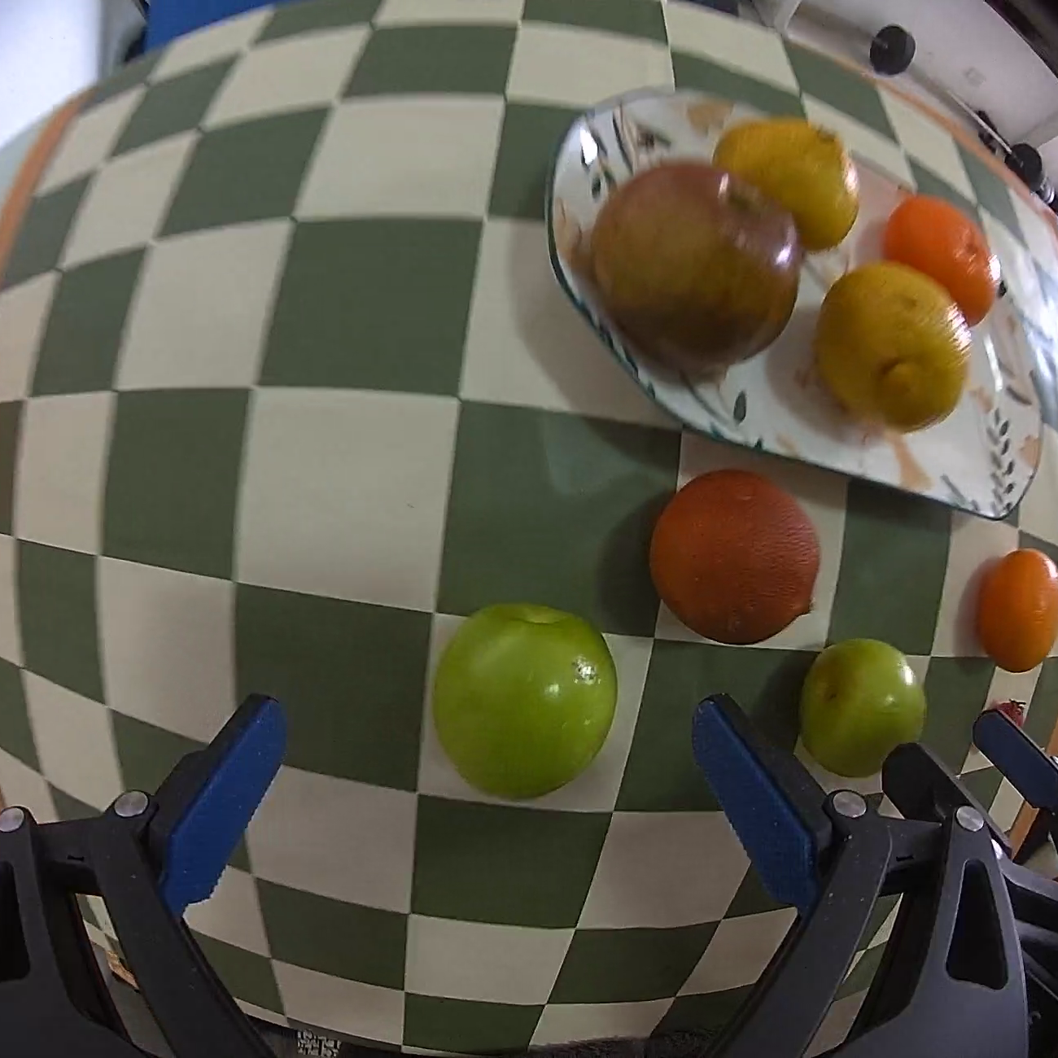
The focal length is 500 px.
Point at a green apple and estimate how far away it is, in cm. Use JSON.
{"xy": [525, 688], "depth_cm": 13.2}
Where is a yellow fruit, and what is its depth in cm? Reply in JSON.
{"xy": [891, 343], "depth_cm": 9.8}
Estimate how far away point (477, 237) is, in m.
0.15
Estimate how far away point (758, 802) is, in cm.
7.3
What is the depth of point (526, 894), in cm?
17.5
